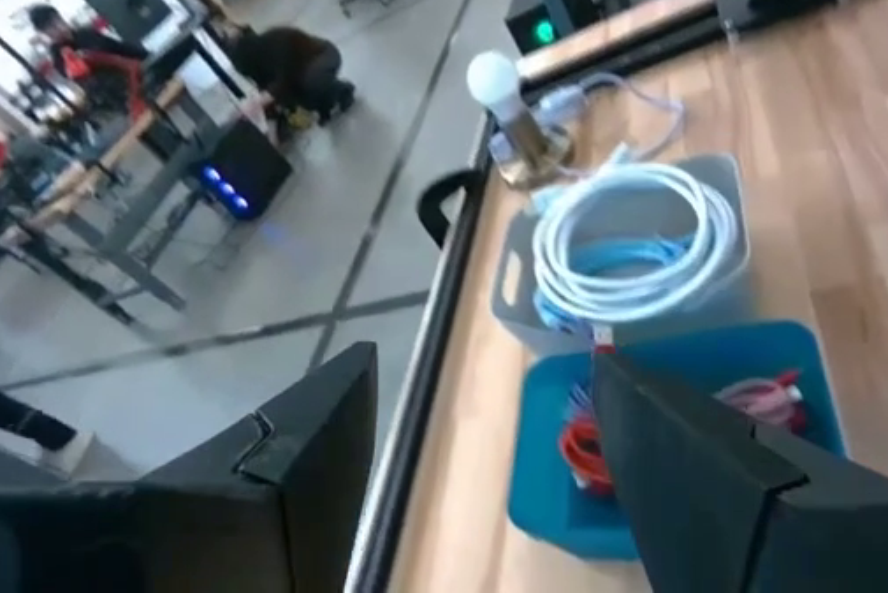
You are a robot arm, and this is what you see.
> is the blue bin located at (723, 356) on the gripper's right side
Yep.
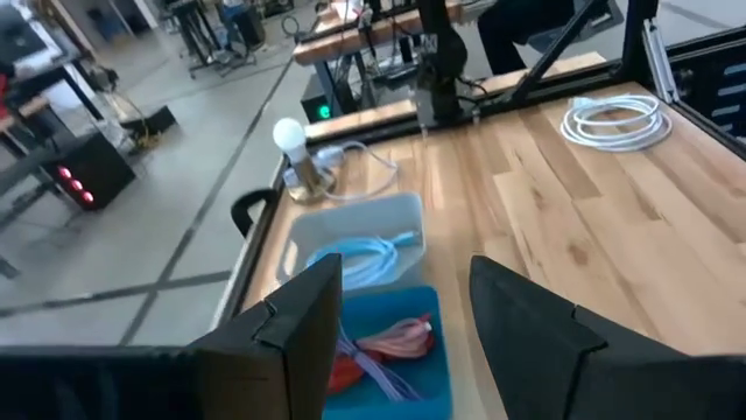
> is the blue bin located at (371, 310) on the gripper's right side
Nope.
